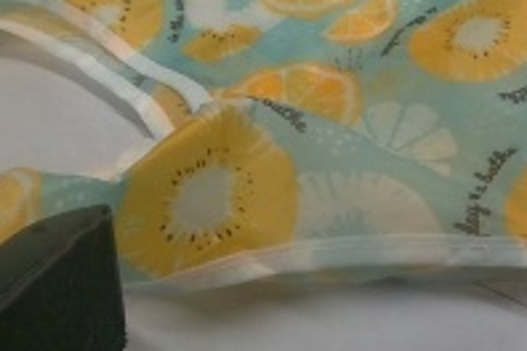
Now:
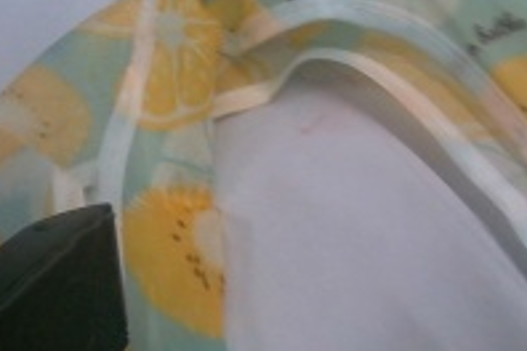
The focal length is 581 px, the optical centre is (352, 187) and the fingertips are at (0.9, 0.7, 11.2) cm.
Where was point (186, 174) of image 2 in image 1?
out of view
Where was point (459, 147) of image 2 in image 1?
[52, 45]
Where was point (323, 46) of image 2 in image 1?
out of view
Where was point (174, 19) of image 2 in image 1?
out of view
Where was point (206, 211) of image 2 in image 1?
out of view
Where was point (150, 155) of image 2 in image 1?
out of view
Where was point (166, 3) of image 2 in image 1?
out of view
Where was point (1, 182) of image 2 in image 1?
out of view
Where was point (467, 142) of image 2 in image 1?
[57, 41]
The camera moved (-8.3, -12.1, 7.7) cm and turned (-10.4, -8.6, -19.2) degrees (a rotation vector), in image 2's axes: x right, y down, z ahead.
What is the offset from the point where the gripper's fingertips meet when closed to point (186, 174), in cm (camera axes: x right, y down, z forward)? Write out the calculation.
Same point in image 1: out of view, so can't triangulate
Estimated depth ~ 15.2 cm
Right of the camera = (x - centre x) * depth / focal length = (186 - 352) * 15.2 / 581 = -4.3 cm
Down from the camera = (y - centre y) * depth / focal length = (174 - 187) * 15.2 / 581 = -0.3 cm
From the fingertips = (right, down, depth) - fingertips = (-4.3, -0.3, 15.2) - (0.9, 0.7, 11.2) = (-5.2, -1.0, 4.0) cm
Between the fingers? no
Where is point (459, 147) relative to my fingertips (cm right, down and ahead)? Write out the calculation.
Same point in image 1: (52, 45)
Lens distortion: small
Without the rotation = (52, 45) rotated by (10.4, 8.6, 19.2) degrees = (216, -140)
Disparity in y = -140 - 147 = -287 px
Pixels from centre = -140 - 187 = -327 px
Depth = (focal length * move down - pixels from centre * move ahead) / disparity = (581 * (-12.1) - (-327) * 7.7) / (-287) = (-7030.1 - (-2517.9)) / (-287) = -4512.2 / (-287) = 15.7 cm
Right of the camera = (x - centre x) * depth / focal length = (459 - 352) * 15.7 / 581 = 2.9 cm
Down from the camera = (y - centre y) * depth / focal length = (147 - 187) * 15.7 / 581 = -1.1 cm
From the fingertips = (right, down, depth) - fingertips = (2.9, -1.1, 15.7) - (0.9, 0.7, 11.2) = (2.0, -1.8, 4.5) cm
Between the fingers? no
